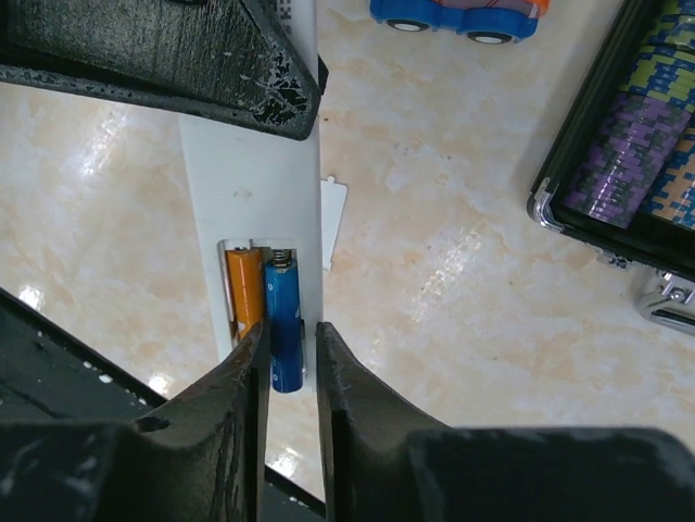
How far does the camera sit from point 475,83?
0.301m

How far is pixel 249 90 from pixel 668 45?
252 millimetres

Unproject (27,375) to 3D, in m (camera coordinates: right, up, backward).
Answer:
(-0.264, -0.095, -0.363)

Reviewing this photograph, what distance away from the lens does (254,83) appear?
103 mm

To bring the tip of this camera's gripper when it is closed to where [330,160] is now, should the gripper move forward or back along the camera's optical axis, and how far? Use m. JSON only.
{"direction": "forward", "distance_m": 0.168}

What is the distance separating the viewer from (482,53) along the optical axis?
0.297 meters

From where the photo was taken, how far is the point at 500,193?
0.320 metres

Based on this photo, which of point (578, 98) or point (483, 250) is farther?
point (483, 250)

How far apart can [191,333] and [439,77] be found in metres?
0.251

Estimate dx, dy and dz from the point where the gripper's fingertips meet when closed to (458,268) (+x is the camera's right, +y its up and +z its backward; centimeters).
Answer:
(9.3, 1.7, -18.6)

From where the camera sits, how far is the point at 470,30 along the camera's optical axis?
274 mm

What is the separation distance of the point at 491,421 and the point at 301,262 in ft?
0.938

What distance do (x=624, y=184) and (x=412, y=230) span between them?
12.4 centimetres

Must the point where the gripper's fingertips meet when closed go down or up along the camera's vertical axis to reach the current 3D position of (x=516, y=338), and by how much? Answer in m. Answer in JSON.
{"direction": "down", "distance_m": 0.034}

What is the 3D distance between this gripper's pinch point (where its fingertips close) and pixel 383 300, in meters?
0.198

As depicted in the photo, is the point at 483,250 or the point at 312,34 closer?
the point at 312,34

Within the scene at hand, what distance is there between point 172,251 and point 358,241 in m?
0.137

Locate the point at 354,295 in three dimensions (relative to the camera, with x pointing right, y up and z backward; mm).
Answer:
(4, -25, -341)

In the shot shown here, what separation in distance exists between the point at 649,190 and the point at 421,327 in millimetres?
162

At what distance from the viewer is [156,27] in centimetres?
9.4

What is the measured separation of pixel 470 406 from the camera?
0.362 meters

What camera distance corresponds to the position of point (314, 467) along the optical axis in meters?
0.382

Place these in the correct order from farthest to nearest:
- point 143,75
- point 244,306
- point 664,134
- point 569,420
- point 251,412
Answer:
point 569,420, point 664,134, point 244,306, point 143,75, point 251,412

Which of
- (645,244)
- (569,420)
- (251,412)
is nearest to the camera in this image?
(251,412)

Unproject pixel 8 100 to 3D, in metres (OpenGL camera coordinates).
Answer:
(-0.239, 0.113, -0.308)

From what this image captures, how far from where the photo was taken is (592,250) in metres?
0.328

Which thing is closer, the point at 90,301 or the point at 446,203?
the point at 446,203
